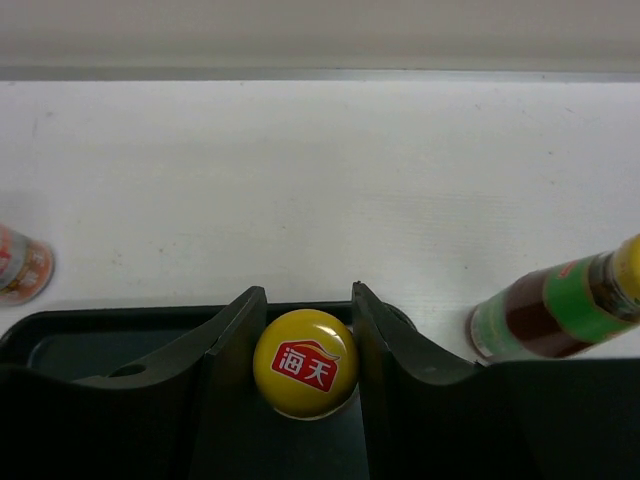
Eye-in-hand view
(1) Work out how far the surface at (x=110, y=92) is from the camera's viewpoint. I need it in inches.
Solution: around 17.0 inches
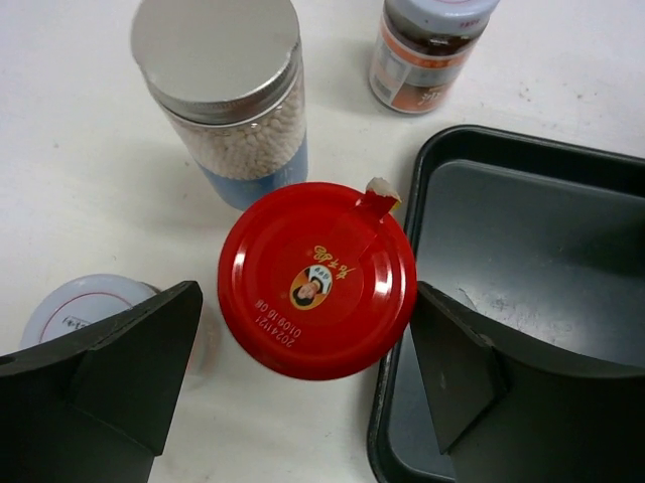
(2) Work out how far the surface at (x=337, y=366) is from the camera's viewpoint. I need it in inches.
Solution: around 4.8 inches
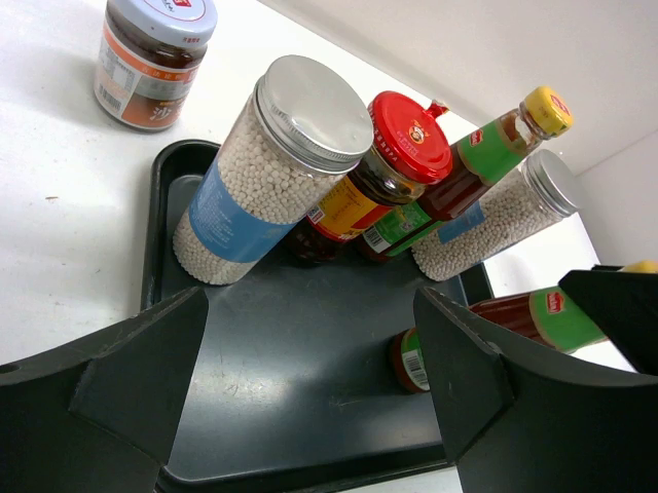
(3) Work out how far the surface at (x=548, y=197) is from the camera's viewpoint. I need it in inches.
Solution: around 12.0 inches
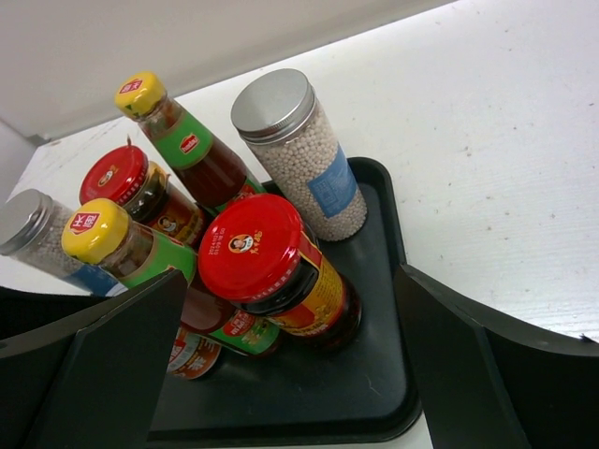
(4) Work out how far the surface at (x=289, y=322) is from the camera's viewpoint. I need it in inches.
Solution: around 9.2 inches
